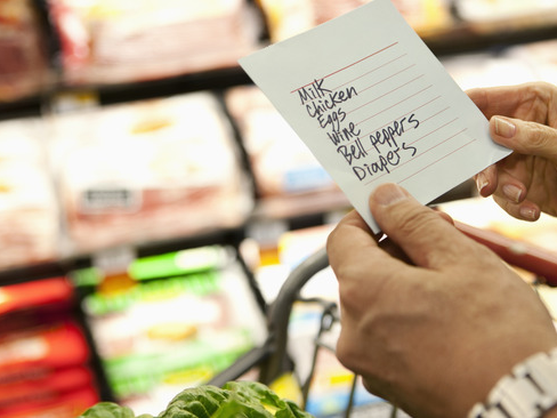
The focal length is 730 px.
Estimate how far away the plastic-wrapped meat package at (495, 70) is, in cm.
238.5
